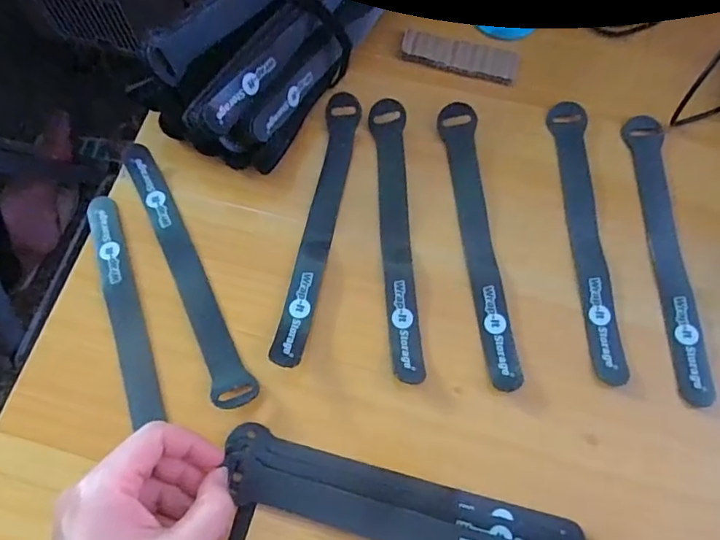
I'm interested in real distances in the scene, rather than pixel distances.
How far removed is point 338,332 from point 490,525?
13.7cm

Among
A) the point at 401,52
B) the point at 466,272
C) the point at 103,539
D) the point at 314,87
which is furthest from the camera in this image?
the point at 401,52

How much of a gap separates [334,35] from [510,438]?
0.296 meters

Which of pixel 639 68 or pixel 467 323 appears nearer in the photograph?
pixel 467 323

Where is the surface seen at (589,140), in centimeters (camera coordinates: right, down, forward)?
(17.1, -9.7, 39.5)

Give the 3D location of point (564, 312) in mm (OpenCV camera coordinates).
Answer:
(131, 27, 338)

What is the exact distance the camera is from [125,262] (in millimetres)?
347

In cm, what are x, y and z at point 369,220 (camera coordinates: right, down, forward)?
(0.7, -3.4, 36.3)

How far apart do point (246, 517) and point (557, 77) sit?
38.3 cm

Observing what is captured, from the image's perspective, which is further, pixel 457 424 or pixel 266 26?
pixel 266 26

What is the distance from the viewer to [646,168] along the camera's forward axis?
388 millimetres

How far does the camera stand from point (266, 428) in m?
0.306

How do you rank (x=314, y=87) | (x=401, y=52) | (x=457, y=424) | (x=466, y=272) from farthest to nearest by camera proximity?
(x=401, y=52) > (x=314, y=87) > (x=466, y=272) > (x=457, y=424)

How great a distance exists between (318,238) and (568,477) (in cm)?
21.0

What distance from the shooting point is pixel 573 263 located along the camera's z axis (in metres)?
0.351

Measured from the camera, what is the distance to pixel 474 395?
316 mm

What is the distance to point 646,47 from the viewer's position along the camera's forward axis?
45.4 cm

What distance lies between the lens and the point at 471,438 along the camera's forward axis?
306mm

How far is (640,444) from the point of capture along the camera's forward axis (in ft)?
1.018

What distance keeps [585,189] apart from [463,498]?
226 millimetres

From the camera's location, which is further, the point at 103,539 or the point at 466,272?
the point at 466,272

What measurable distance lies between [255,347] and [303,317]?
0.114 ft

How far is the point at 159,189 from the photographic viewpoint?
14.63 inches
